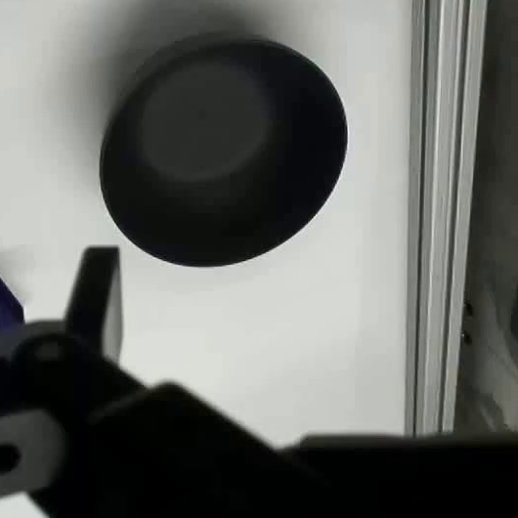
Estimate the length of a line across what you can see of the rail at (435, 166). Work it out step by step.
Physical size ≈ 4.7 cm
Edge pixels: (409, 166), (474, 168)
Size in pixels = √((474 − 409)² + (168 − 166)²) = 65 px
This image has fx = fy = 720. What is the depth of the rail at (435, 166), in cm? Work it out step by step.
Distance from the camera = focal length × physical size ÷ size in pixels = 720 × 4.7 ÷ 65 = 52.1 cm
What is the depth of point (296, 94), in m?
0.465
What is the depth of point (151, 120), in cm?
48.4
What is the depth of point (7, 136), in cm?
47.6
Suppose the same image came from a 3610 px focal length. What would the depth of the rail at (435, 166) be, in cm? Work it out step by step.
Distance from the camera = focal length × physical size ÷ size in pixels = 3610 × 4.7 ÷ 65 = 261.0 cm
